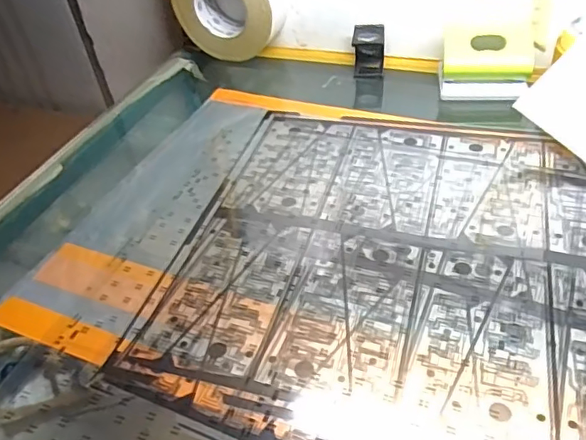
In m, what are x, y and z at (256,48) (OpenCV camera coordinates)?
(-0.049, -0.232, 0.707)

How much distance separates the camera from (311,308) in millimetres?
401

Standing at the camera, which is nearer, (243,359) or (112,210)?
(243,359)

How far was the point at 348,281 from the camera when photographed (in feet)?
1.370

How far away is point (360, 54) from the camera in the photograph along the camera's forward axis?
0.697 meters

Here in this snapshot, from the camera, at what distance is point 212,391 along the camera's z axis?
1.178 feet

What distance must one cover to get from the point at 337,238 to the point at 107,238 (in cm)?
20.9

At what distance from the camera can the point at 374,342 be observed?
14.67 inches

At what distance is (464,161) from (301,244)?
194mm

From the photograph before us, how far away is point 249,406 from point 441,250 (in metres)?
0.199

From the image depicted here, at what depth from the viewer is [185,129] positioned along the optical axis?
2.004ft

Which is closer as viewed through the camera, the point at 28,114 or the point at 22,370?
the point at 22,370

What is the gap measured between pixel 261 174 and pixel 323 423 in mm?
275

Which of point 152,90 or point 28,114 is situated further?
point 28,114

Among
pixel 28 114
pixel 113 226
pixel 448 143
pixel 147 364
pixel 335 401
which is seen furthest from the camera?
pixel 28 114

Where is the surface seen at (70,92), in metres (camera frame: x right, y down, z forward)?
(-0.496, -0.283, 1.179)

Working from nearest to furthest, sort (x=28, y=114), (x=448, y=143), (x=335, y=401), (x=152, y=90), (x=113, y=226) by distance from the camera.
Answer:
(x=335, y=401) → (x=113, y=226) → (x=448, y=143) → (x=152, y=90) → (x=28, y=114)

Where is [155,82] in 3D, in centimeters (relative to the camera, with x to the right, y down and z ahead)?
(-18.6, -18.7, 71.5)

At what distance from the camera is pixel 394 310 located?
0.393 metres

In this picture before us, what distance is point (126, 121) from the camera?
67.9cm

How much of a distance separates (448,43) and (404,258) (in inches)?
11.76

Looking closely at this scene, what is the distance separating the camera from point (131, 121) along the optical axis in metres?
0.688

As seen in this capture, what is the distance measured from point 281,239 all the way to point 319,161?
0.394 feet
